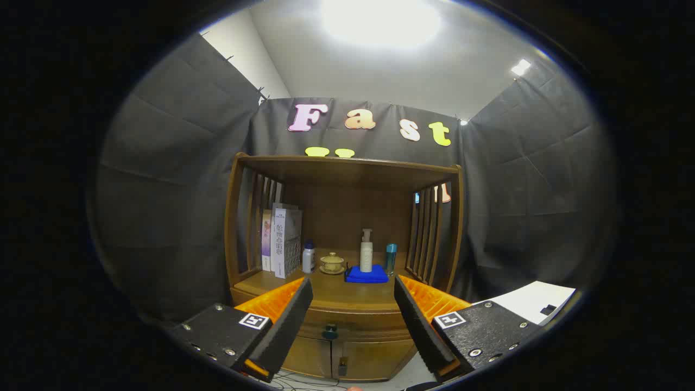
pixel 260,169 observed depth (inches): 17.4
deeper object, pixel 238,112 vs pixel 295,115: pixel 295,115
d(pixel 299,203, pixel 451,235) (inches): 21.8
range to pixel 451,235 (inches): 13.9
3D distance between pixel 412,128 and pixel 260,169 (inches): 47.8
viewer distance to pixel 299,203 (inches): 27.1
distance from camera to pixel 264,235 (inches): 19.9
camera-to-pixel 412,128 distance (inches): 48.6
